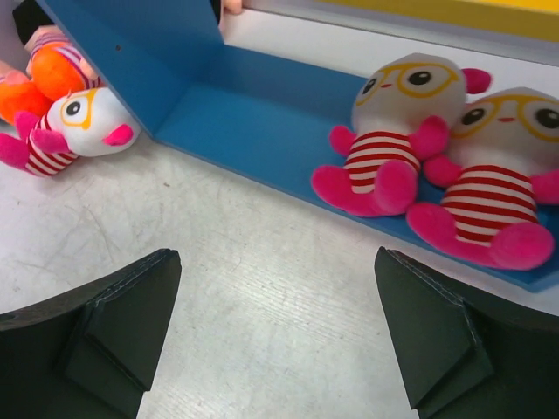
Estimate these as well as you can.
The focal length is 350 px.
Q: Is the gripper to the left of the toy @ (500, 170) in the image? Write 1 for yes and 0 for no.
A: 1
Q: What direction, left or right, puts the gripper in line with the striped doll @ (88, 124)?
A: left
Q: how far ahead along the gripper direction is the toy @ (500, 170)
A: about 5.4 inches
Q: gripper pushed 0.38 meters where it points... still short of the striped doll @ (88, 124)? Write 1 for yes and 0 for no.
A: 0
